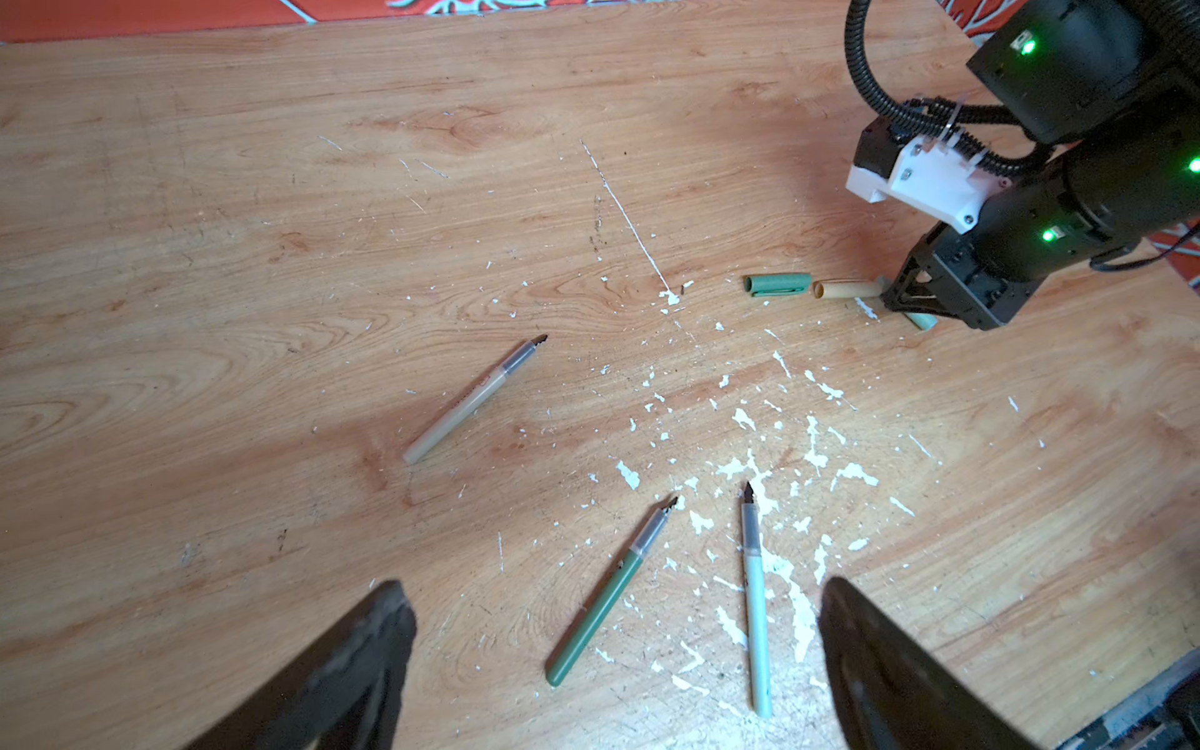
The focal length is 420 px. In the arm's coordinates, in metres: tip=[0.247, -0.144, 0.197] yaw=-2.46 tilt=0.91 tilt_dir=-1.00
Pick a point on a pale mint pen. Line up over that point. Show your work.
Pale mint pen: pixel (752, 540)
Spot straight below the gripper: (566, 582)
Error right in the image ≈ 0.118 m
Error up in the image ≈ 0.024 m
Image right, in the arm's axes = (cos(yaw), sin(yaw)) = (cos(-2.46), sin(-2.46)) = (-0.777, -0.630)
Image up, in the arm's axes = (-sin(yaw), cos(yaw)) = (0.630, -0.777)
Move = error right × image right + error up × image up = 0.118 × (-0.777, -0.630) + 0.024 × (0.630, -0.777) = (-0.077, -0.093) m
New position = tip + move = (0.247, -0.144) + (-0.077, -0.093) = (0.170, -0.237) m
Distance to move = √((-0.077)² + (-0.093)²) = 0.121 m
Lined up already (within 0.02 m)? 0.121 ≥ 0.02, so no
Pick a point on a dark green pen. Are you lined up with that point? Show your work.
Dark green pen: pixel (647, 535)
Spot straight below the gripper: (566, 582)
Error right in the image ≈ 0.051 m
Error up in the image ≈ 0.026 m
Image right, in the arm's axes = (cos(yaw), sin(yaw)) = (cos(-2.46), sin(-2.46)) = (-0.777, -0.630)
Image up, in the arm's axes = (-sin(yaw), cos(yaw)) = (0.630, -0.777)
Move = error right × image right + error up × image up = 0.051 × (-0.777, -0.630) + 0.026 × (0.630, -0.777) = (-0.023, -0.052) m
New position = tip + move = (0.247, -0.144) + (-0.023, -0.052) = (0.224, -0.196) m
Distance to move = √((-0.023)² + (-0.052)²) = 0.057 m
Lined up (within 0.02 m)? 0.057 ≥ 0.02, so no
